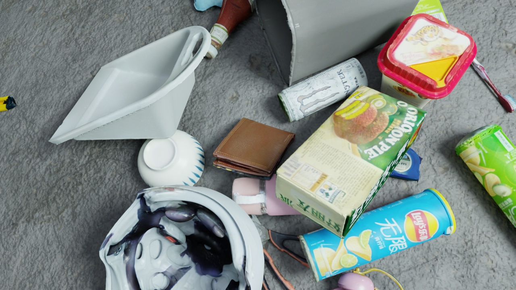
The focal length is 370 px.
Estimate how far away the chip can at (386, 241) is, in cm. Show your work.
Edges: (306, 258), (450, 207)
Real size across the view: about 22.4 cm
Size in pixels = sqrt((450 - 306)^2 + (258 - 207)^2) = 153 px
Depth = focal length * real size / size in pixels = 370 * 22.4 / 153 = 54.2 cm
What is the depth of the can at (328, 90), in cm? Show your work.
Edges: (283, 108), (364, 70)
Real size across the view: about 15.5 cm
Size in pixels = sqrt((364 - 283)^2 + (108 - 70)^2) = 89 px
Depth = focal length * real size / size in pixels = 370 * 15.5 / 89 = 64.4 cm
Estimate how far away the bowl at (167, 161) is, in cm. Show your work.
Edges: (137, 159), (205, 159)
Real size across the view: about 11.7 cm
Size in pixels = 205 - 137 = 68 px
Depth = focal length * real size / size in pixels = 370 * 11.7 / 68 = 63.7 cm
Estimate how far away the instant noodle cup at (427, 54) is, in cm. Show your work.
Edges: (450, 24), (398, 99)
Real size across the view: about 14.4 cm
Size in pixels = sqrt((450 - 398)^2 + (99 - 24)^2) = 91 px
Depth = focal length * real size / size in pixels = 370 * 14.4 / 91 = 58.5 cm
